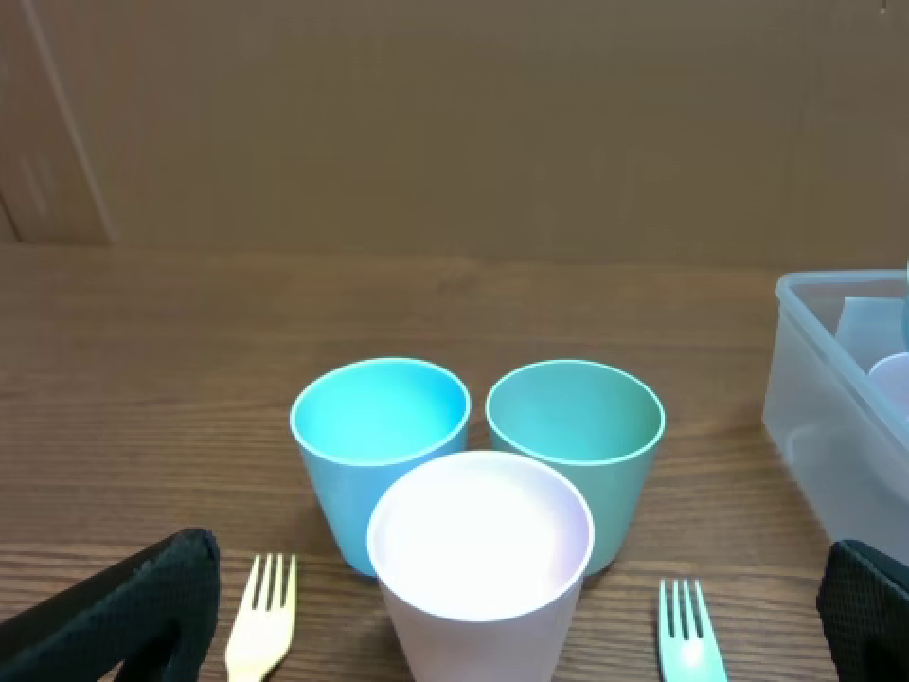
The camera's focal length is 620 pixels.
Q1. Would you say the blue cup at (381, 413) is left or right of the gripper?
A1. left

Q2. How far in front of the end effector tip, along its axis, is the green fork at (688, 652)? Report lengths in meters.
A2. about 0.10 meters

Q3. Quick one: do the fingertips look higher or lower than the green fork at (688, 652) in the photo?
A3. higher

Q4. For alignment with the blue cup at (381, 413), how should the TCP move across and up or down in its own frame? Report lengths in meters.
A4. left 0.07 meters, down 0.09 meters

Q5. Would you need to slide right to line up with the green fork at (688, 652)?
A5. yep

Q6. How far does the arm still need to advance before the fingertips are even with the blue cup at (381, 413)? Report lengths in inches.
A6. about 7 inches

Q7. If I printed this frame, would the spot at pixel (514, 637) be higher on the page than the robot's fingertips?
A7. nope

